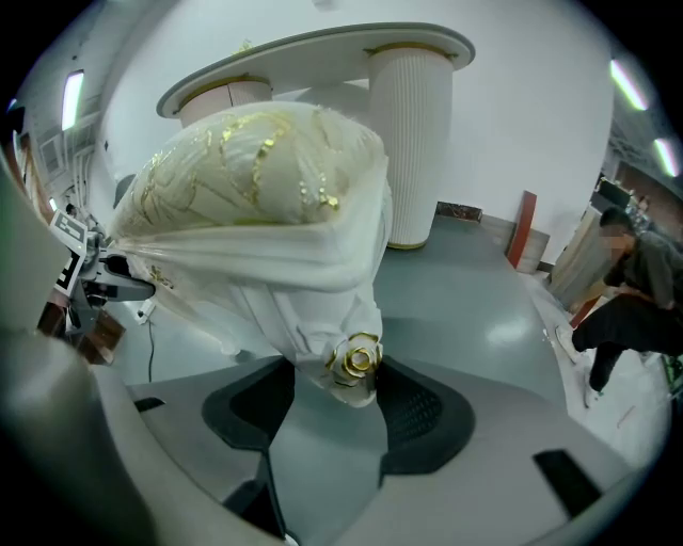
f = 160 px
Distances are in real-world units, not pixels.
Euclidean distance the spot at pixel (451, 166) to the spot at pixel (485, 207) ... 13.9 inches.
straight-line distance the spot at pixel (482, 205) to the spot at pixel (476, 183) ... 6.0 inches.
the spot at pixel (476, 183) camera range ... 28.5 inches.
distance from camera to the spot at pixel (482, 205) ... 31.1 inches.
